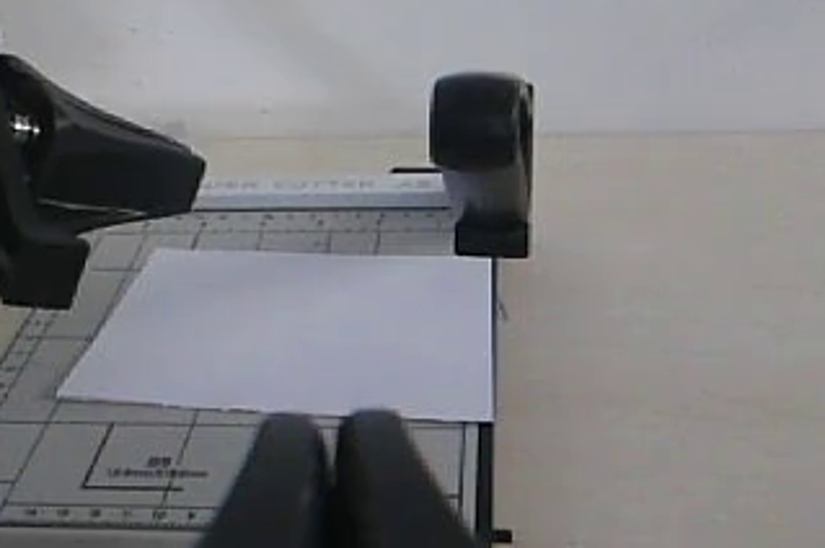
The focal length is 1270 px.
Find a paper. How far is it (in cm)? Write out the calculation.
Position in the image: (215, 332)
Opposite edges: (101, 328), (491, 339)
Size in pixels = √((491 − 101)² + (339 − 328)²) = 390 px
True size ≈ 14.5 cm
Distance from the camera = focal length × true size ÷ size in pixels = 1270 × 14.5 ÷ 390 = 47.2 cm
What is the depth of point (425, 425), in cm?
40.9
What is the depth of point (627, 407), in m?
0.469
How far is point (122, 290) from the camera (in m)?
0.501
